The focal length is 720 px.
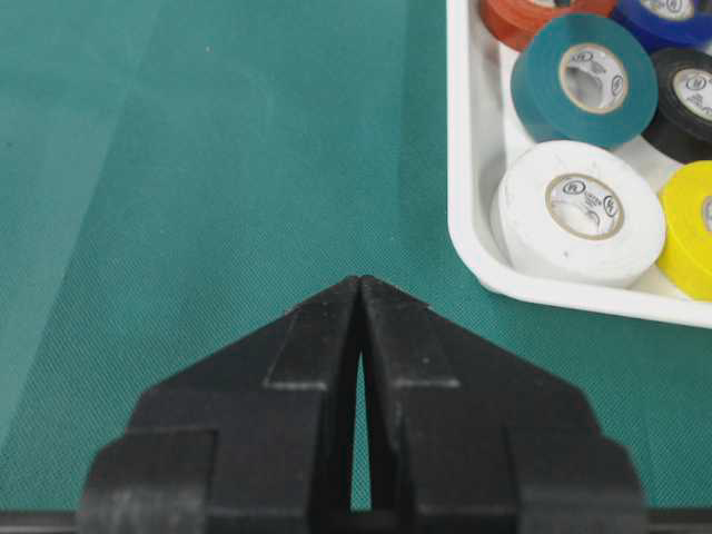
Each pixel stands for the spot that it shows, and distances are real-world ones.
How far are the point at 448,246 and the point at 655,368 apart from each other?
9.9 centimetres

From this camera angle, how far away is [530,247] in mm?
301

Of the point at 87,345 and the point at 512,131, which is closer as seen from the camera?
the point at 87,345

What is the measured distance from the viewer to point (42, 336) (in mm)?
269

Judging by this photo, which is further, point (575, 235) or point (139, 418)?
point (575, 235)

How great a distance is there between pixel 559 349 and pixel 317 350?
0.707ft

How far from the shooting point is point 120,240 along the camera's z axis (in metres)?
0.30

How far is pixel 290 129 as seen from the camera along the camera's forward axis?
0.34 m

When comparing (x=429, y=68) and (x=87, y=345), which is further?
(x=429, y=68)

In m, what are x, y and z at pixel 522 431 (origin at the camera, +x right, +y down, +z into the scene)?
(0.018, 0.016, 0.076)

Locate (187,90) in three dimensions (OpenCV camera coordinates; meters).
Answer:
(-0.078, -0.089, 0.343)

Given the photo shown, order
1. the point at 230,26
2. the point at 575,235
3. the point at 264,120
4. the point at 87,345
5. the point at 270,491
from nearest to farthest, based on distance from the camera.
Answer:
1. the point at 270,491
2. the point at 87,345
3. the point at 575,235
4. the point at 264,120
5. the point at 230,26

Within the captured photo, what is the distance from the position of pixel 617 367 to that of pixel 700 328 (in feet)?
0.15

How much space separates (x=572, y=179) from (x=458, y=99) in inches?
2.50

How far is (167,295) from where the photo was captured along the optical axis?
285 mm

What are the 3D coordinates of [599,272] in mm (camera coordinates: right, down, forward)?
(102, -2, 297)

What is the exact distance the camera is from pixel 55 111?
1.070 feet

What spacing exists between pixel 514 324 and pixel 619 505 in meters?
0.24

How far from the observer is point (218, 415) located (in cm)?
7.8

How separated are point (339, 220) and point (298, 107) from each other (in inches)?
2.68

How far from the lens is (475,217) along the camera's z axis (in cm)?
28.3

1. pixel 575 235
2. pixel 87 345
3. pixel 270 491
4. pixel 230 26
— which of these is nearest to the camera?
pixel 270 491

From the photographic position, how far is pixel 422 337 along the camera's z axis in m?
0.10
